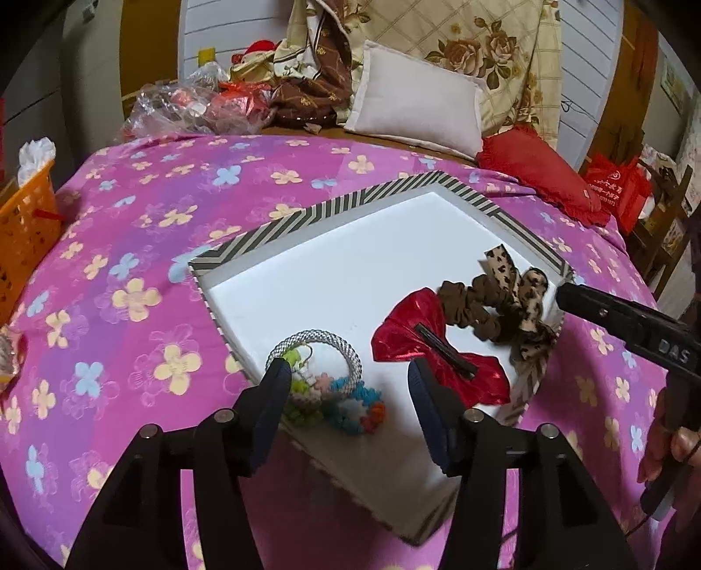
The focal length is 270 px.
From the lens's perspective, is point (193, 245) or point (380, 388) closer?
point (380, 388)

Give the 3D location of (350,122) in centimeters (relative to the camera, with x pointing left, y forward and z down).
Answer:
(0.1, 61.8, -45.9)

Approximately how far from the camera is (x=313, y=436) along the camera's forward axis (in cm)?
14.2

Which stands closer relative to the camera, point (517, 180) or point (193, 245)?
point (193, 245)

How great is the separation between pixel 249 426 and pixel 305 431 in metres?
0.083

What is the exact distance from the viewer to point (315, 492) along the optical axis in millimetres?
121

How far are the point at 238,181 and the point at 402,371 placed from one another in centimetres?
31.3

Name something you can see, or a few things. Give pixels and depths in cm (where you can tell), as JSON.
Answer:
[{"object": "red bag", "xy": [618, 188]}, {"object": "brown leopard-print scrunchie bow", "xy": [504, 306], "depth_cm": 20.1}, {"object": "white pillow", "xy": [416, 109], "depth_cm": 59.3}, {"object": "orange basket", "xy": [24, 219]}, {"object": "red bow clip", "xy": [434, 347], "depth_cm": 17.3}, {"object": "white striped-rim box", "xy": [307, 216], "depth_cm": 22.8}]

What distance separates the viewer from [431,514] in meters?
0.115

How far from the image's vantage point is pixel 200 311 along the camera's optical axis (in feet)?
0.613

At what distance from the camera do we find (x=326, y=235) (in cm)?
25.5

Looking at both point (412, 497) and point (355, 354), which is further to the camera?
point (355, 354)

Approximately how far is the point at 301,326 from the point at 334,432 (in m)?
0.078

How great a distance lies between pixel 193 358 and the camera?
0.162 meters

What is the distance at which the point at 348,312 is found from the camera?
0.203m

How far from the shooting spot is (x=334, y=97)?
56.1 cm

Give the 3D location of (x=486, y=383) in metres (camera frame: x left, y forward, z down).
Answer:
(-0.090, 0.156, 0.059)

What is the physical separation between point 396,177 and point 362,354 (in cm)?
29.9
